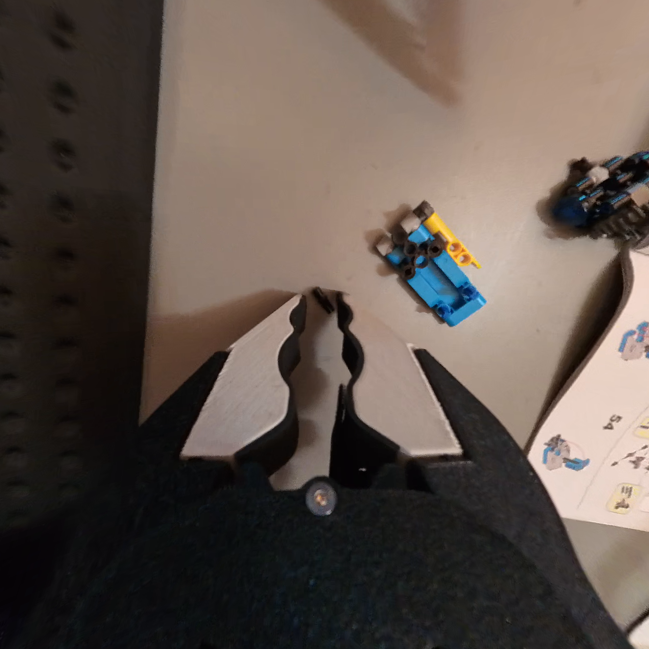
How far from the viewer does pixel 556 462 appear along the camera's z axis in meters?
0.187

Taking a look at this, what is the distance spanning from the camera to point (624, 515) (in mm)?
203

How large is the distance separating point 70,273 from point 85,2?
0.341 ft

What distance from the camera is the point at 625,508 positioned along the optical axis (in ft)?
0.658

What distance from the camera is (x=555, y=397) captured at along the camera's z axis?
17.8 cm

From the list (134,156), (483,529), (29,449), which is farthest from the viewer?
(29,449)

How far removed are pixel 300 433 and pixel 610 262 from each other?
211 millimetres

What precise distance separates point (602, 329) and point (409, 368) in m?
0.165

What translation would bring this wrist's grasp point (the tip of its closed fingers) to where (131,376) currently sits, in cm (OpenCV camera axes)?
(-11.0, 4.5, 0.4)

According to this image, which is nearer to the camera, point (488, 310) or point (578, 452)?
point (488, 310)

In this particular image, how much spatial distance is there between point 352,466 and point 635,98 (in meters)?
0.254

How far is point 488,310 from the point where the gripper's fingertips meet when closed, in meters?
0.099

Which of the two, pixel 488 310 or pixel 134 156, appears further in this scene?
pixel 488 310

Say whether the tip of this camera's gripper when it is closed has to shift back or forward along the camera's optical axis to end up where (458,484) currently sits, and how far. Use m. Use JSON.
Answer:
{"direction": "back", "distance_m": 0.095}

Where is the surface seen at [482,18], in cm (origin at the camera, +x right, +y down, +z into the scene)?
(7.4, -14.2, 12.6)

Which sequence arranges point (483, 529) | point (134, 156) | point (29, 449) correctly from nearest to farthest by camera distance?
point (483, 529) → point (134, 156) → point (29, 449)

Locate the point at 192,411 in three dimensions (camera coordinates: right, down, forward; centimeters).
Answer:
(-3.5, 2.3, 7.3)

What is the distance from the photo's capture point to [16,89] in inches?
4.15

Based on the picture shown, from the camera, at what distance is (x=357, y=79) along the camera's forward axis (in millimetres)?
131

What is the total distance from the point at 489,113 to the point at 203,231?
15.7cm

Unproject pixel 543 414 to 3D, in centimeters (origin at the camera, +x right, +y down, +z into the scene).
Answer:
(14.6, 6.0, 18.1)

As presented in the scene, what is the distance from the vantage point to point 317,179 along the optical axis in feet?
0.462

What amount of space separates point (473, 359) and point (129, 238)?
20.1 centimetres

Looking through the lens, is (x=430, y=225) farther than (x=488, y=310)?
No

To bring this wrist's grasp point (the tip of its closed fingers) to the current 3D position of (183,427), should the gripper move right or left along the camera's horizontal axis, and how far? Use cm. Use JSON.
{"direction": "left", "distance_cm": 3.5}

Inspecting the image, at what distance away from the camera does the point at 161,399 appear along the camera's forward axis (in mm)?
167

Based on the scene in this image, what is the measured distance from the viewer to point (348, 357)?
4.24 inches
